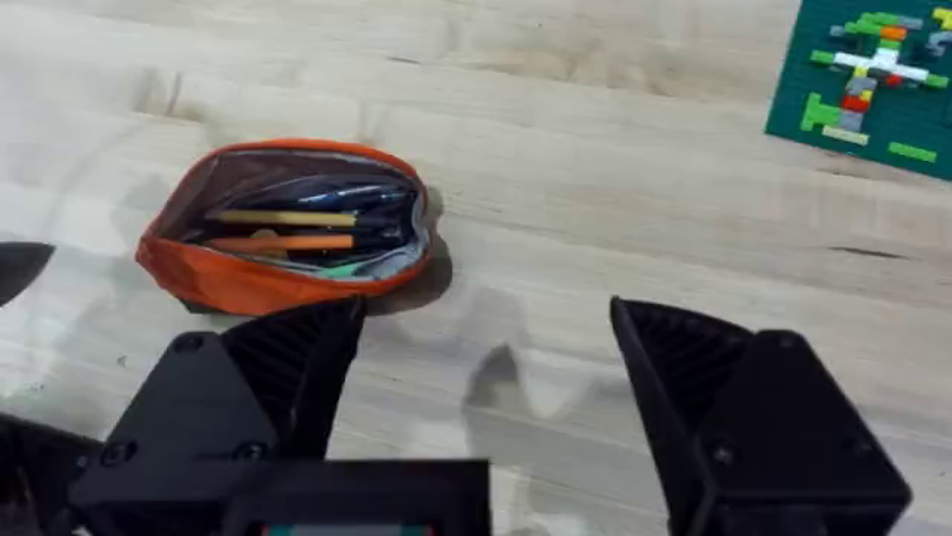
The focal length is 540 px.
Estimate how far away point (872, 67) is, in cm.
41.4
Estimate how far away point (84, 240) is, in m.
0.494
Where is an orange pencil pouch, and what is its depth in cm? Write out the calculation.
Pixel: (229, 282)
Opposite edges: (138, 245), (426, 204)
Size in the image = √((426 - 138)² + (245 - 204)²) = 291 px
Actual size ≈ 20.3 cm
Depth = focal length · actual size / size in the image = 540 · 20.3 / 291 = 37.7 cm
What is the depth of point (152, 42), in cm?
53.1
